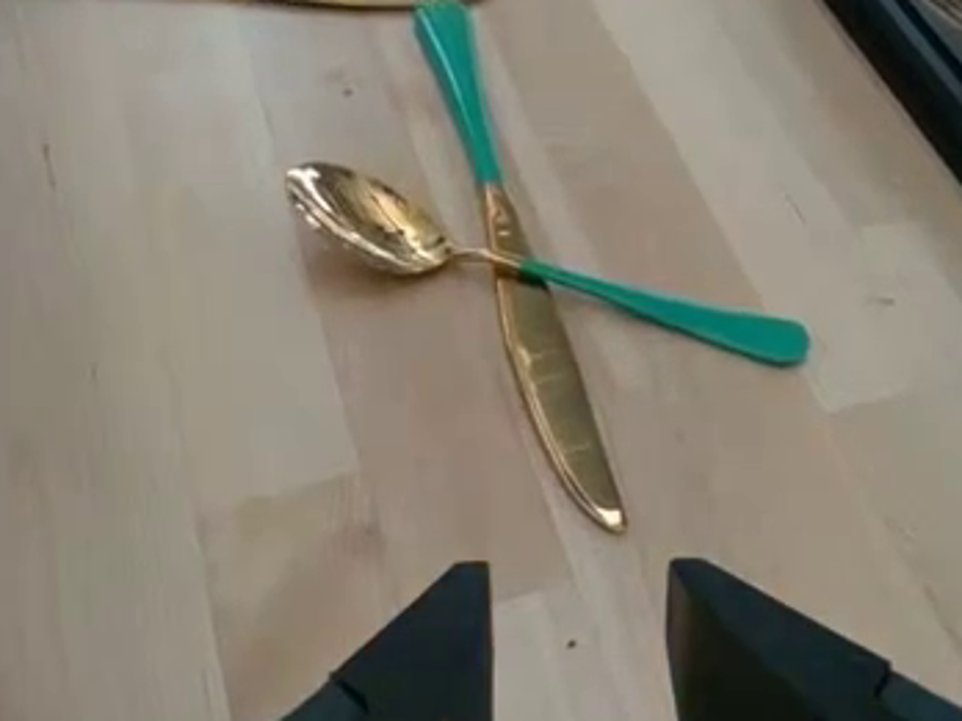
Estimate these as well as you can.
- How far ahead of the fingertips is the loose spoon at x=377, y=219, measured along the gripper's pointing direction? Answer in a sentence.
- Along where the gripper points, the separation between its tips and the loose spoon at x=377, y=219 is 0.204 meters.
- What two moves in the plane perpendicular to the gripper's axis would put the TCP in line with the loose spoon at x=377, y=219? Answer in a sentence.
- The sideways and vertical offset from the gripper's axis to the loose spoon at x=377, y=219 is 0.049 meters to the left and 0.026 meters up.
